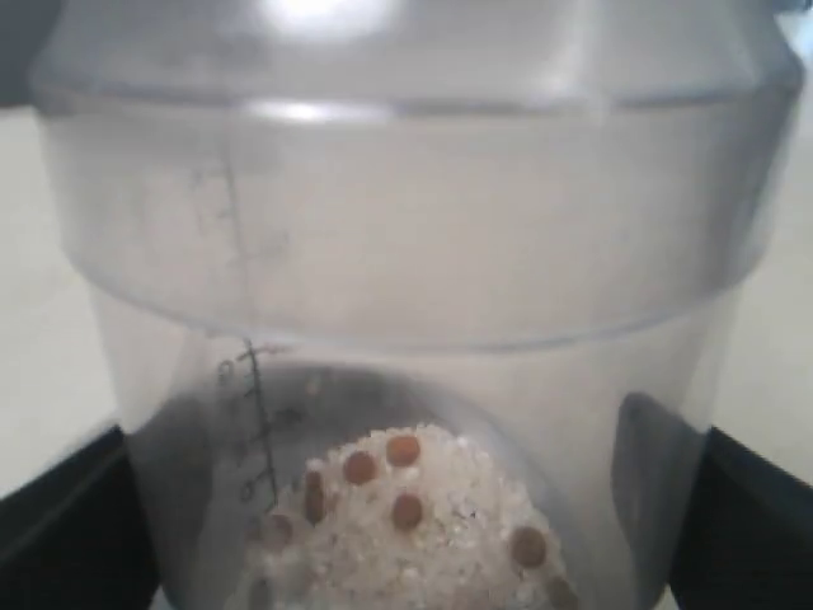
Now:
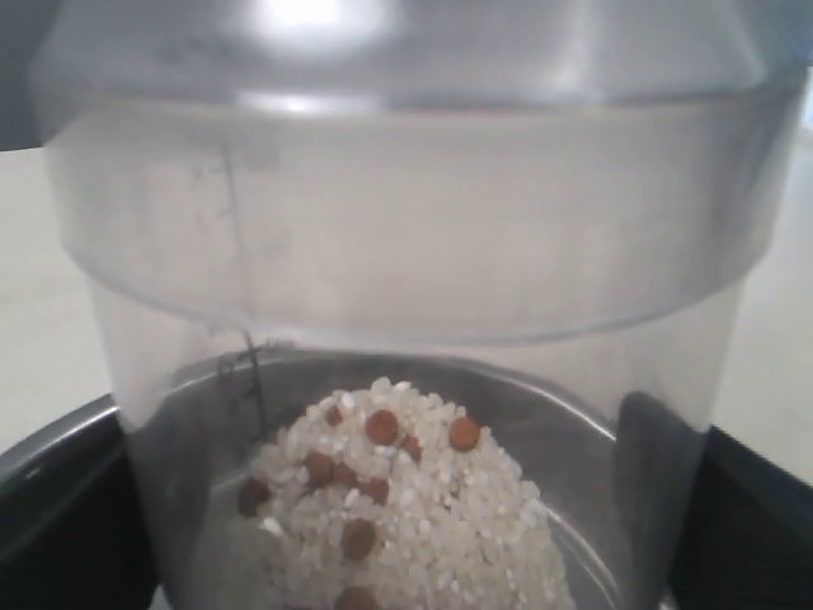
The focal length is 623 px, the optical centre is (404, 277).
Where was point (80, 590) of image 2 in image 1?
on the gripper
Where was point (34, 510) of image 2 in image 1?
on the gripper
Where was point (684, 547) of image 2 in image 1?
on the gripper
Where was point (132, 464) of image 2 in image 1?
on the gripper
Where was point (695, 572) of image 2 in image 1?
on the gripper
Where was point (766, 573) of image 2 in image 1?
on the gripper
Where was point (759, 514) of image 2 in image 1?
on the gripper
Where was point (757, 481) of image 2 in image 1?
on the gripper
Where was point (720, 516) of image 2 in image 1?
on the gripper
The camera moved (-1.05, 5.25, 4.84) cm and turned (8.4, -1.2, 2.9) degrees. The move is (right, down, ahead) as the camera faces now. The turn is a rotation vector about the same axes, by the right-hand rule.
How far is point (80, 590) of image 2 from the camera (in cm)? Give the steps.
In image 1: it moves with the camera, so can't triangulate
Depth by eye ~ 7.3 cm
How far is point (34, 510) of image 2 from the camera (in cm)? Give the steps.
In image 1: it moves with the camera, so can't triangulate
Depth by eye ~ 7.7 cm
